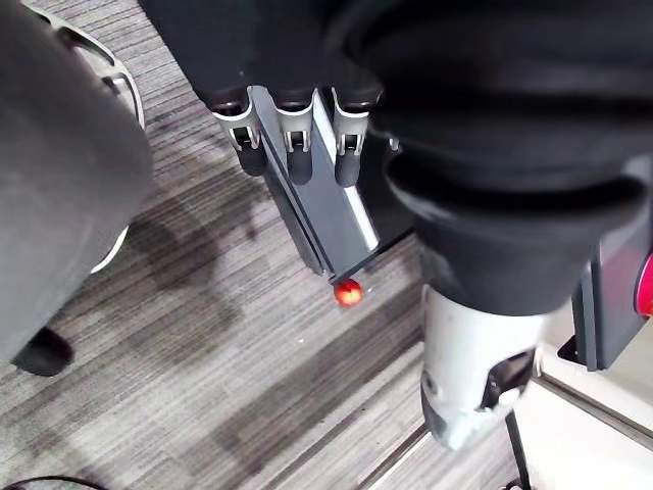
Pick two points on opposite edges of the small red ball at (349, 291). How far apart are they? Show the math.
True span ≈ 6.2 cm
Opposite edges: (335, 299), (360, 286)
Span in pixels = √((360 - 335)² + (299 - 286)²) = 28 px
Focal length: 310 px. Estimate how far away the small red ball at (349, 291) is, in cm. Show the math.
Distance from the camera = focal length · true span / span in pixels = 310 · 6.2 / 28 = 68.6 cm
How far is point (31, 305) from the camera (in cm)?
12.0
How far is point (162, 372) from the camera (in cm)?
58.9
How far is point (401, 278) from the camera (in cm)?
77.0
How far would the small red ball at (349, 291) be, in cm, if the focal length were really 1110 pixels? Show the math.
Distance from the camera = focal length · true span / span in pixels = 1110 · 6.2 / 28 = 245.8 cm
